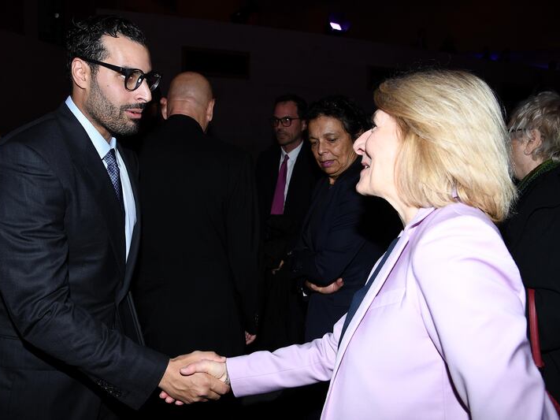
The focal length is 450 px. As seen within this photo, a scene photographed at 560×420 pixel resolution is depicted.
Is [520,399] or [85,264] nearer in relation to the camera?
[520,399]

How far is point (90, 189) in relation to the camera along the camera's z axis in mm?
1468

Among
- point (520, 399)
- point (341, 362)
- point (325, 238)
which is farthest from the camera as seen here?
point (325, 238)

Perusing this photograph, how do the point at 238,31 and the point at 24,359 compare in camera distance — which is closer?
the point at 24,359

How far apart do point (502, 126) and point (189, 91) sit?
1.76 meters

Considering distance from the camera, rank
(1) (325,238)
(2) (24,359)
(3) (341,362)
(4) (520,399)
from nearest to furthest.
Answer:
(4) (520,399)
(3) (341,362)
(2) (24,359)
(1) (325,238)

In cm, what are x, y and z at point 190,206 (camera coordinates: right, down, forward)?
(-45, -2, 229)

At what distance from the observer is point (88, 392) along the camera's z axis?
1.55m

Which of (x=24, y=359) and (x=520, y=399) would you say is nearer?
(x=520, y=399)

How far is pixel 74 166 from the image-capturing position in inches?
56.8

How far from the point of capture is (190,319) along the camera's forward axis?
230 cm

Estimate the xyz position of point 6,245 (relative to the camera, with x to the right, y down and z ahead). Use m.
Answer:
(-0.80, 0.10, 1.31)

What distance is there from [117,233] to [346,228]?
1.19m

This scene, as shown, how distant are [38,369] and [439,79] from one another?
149cm

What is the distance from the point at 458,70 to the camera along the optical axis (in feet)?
4.08

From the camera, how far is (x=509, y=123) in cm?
222

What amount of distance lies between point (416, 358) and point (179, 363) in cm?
99

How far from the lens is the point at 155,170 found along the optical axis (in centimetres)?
230

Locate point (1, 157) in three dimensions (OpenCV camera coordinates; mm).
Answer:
(-828, -154, 1325)

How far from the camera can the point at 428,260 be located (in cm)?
96

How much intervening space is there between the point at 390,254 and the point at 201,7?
29.8 ft

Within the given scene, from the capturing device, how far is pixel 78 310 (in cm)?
144

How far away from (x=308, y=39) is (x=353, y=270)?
6.36 metres
